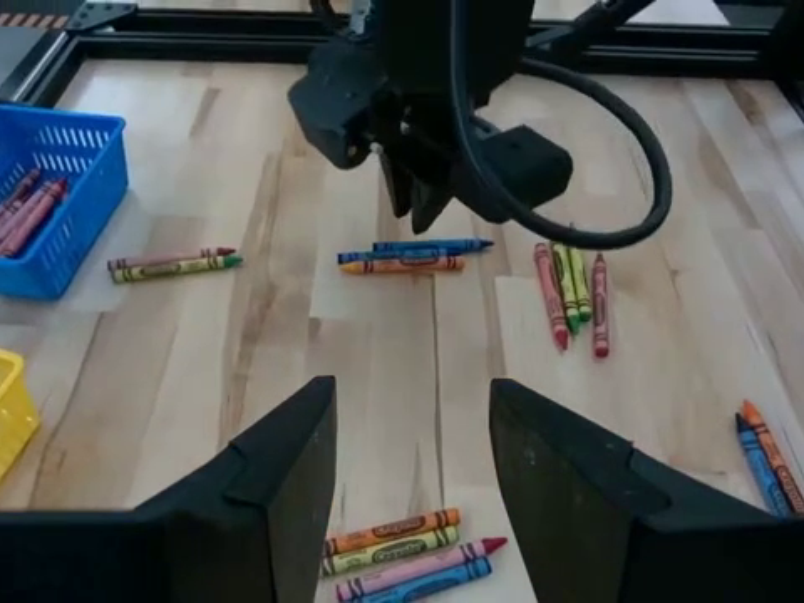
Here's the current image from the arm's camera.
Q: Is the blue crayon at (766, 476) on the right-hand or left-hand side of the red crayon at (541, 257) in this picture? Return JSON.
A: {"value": "right"}
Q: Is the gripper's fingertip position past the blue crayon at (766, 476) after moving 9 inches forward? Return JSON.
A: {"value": true}
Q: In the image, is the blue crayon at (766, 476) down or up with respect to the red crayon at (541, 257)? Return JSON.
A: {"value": "down"}
